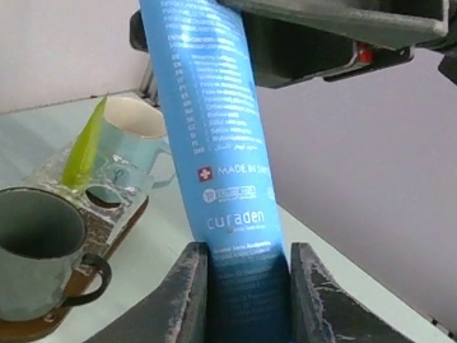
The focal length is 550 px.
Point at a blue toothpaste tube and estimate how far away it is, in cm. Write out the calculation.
Location: (196, 38)
Edge pixels: (176, 168), (267, 153)
Apparent size = √((267 - 176)² + (168 - 153)²) = 92 px
Real size ≈ 2.4 cm
Depth = focal length · real size / apparent size = 550 · 2.4 / 92 = 14.3 cm
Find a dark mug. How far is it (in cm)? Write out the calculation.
Location: (38, 270)
Edge pixels: (12, 189), (48, 312)
Apparent size = √((48 - 12)² + (312 - 189)²) = 128 px
Real size ≈ 11.3 cm
Depth = focal length · real size / apparent size = 550 · 11.3 / 128 = 48.6 cm
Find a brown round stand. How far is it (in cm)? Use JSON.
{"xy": [9, 332], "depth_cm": 47.1}
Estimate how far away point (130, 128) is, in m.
0.664
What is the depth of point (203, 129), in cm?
13.8
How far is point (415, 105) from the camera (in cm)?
80.7
